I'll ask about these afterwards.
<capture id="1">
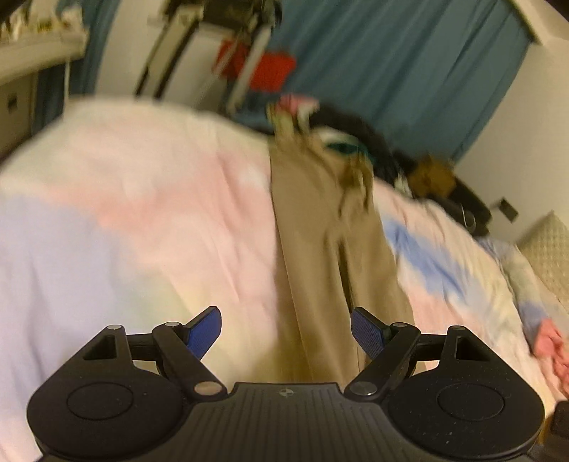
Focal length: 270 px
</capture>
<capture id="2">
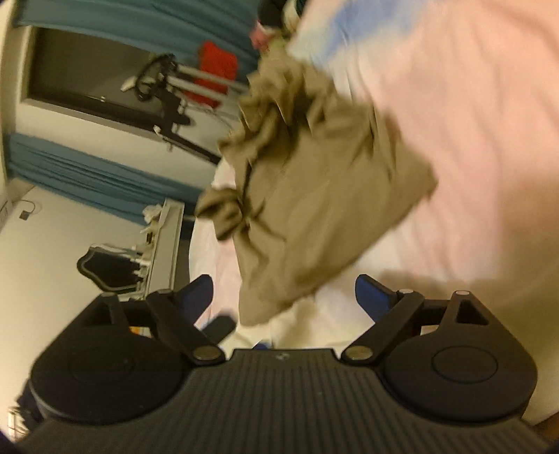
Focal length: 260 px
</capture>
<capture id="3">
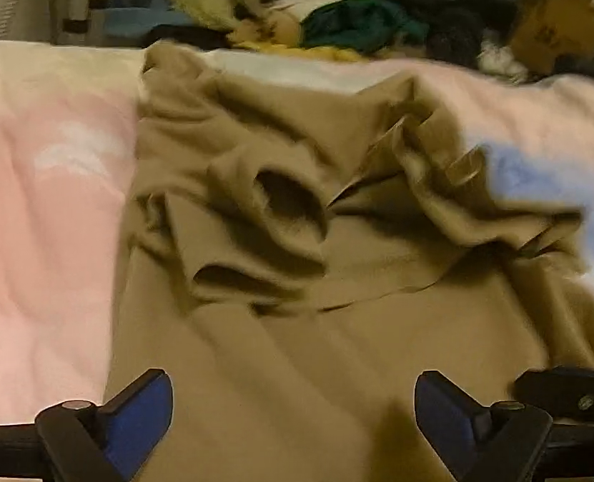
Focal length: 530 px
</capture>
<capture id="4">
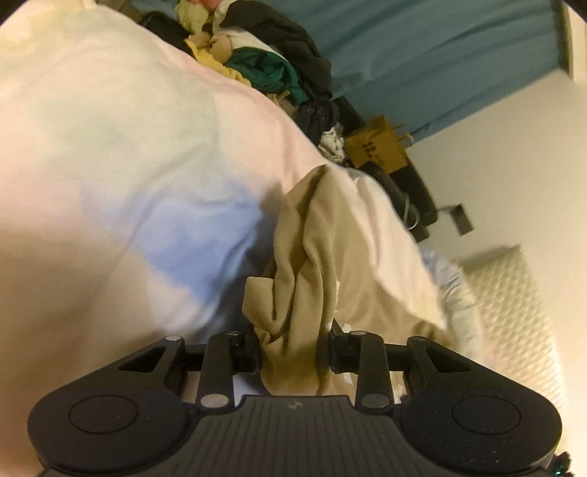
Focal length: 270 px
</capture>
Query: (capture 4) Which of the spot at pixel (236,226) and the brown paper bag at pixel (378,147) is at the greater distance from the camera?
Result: The brown paper bag at pixel (378,147)
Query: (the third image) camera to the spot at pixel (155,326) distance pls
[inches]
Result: Around 8 inches
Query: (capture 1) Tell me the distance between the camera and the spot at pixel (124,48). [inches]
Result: Around 41 inches
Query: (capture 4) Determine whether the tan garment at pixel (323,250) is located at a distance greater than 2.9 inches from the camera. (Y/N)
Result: Y
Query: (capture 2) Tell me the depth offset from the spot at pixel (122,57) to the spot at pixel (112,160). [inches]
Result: Around 15 inches
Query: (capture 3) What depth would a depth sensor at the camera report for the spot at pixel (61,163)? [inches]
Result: Around 13 inches
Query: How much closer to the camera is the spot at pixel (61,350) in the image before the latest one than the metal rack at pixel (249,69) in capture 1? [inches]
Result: 25 inches
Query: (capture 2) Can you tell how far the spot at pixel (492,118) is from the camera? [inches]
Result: Around 4 inches
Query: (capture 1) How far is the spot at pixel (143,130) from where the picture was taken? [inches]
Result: Around 16 inches
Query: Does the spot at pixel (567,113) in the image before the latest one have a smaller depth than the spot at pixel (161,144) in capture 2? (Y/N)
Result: Y
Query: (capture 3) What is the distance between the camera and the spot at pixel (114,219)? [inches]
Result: Around 11 inches
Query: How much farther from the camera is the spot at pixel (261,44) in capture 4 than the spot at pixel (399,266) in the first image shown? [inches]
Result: 5 inches
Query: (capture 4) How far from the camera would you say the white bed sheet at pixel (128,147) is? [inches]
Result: Around 5 inches
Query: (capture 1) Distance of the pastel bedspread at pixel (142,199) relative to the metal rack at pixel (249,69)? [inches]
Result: Around 33 inches
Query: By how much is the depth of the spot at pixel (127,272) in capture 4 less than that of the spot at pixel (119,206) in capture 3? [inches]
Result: 7 inches
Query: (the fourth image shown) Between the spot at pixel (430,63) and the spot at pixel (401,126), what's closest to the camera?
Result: The spot at pixel (430,63)
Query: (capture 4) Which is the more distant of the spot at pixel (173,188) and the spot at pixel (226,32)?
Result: The spot at pixel (226,32)
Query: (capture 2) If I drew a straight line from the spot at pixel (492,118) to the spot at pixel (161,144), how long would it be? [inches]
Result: Around 77 inches
